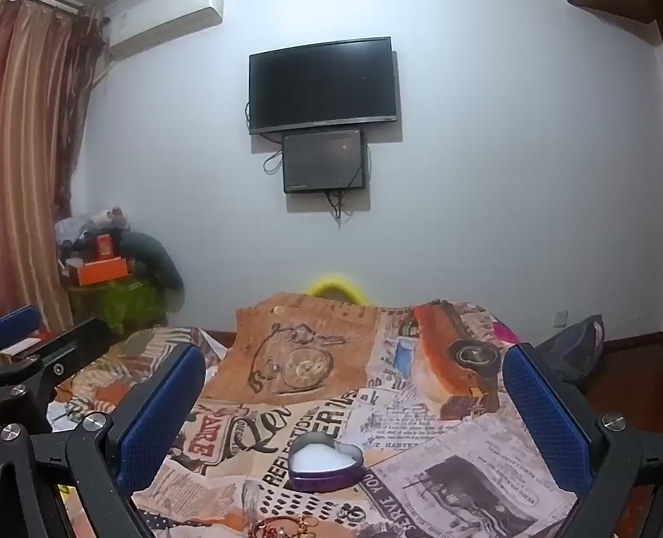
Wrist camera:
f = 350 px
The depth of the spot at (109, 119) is 182.1 cm.
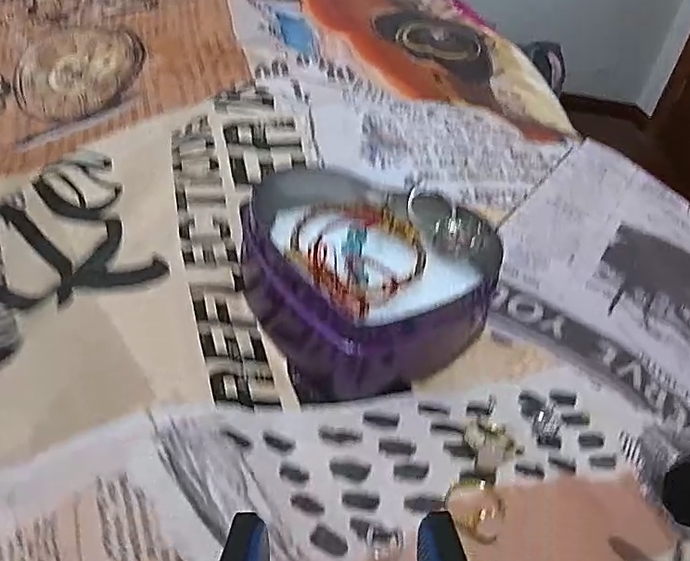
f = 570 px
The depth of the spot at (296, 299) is 18.4 cm.
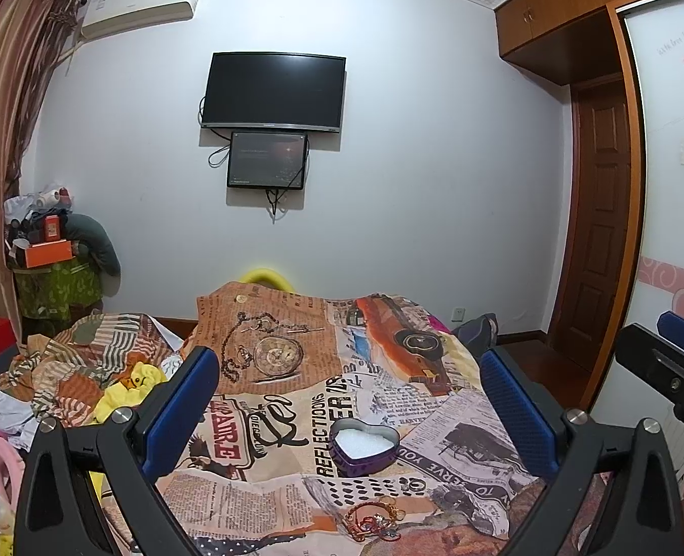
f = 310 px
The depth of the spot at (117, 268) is 144.3 cm.
